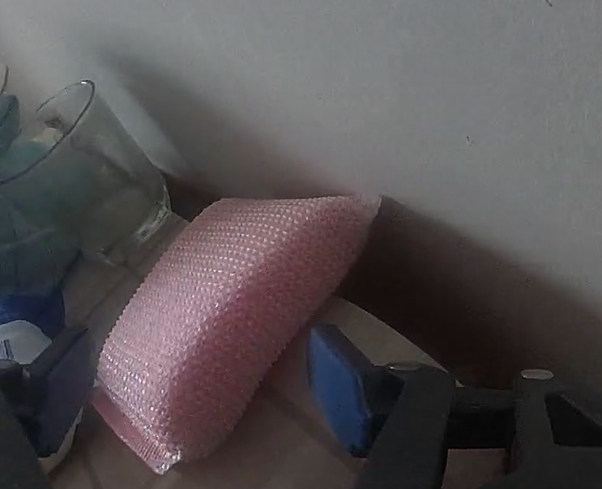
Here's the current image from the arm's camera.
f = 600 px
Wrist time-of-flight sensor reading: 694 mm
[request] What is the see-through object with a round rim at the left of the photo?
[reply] It is a clear drinking glass.
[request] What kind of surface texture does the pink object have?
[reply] It has a bumpy, woven mesh texture.
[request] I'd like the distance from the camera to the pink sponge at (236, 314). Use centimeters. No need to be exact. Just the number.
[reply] 17
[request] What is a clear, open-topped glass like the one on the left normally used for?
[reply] It is normally used for holding drinks.
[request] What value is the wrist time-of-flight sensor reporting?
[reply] The wrist time-of-flight sensor is reporting 694 mm.
